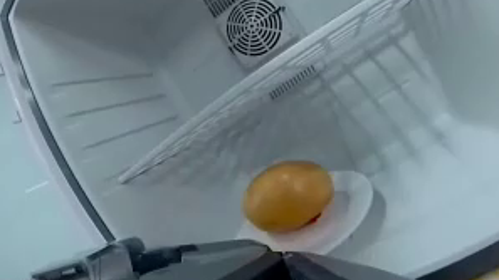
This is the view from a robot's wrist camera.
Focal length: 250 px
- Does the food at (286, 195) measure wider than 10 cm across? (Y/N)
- N
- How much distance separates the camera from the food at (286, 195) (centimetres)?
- 22.4 cm from the camera.
